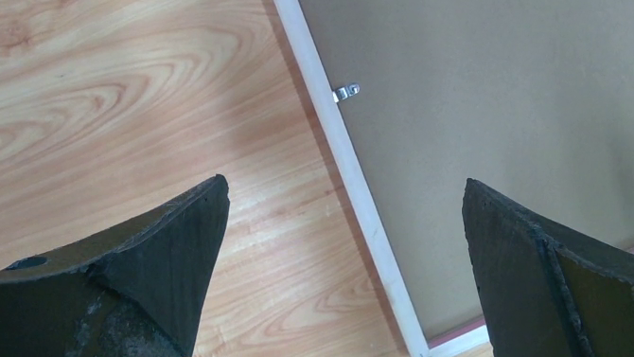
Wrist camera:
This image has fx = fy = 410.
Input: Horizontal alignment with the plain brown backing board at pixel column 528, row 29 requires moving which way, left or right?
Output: Right
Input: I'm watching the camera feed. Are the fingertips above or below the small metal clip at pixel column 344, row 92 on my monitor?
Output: Below
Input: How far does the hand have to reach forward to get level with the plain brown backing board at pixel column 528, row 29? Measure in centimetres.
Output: ~17.9 centimetres
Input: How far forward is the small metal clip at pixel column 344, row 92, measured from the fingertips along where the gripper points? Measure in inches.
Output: ~5.2 inches
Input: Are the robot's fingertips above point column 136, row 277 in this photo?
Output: Yes
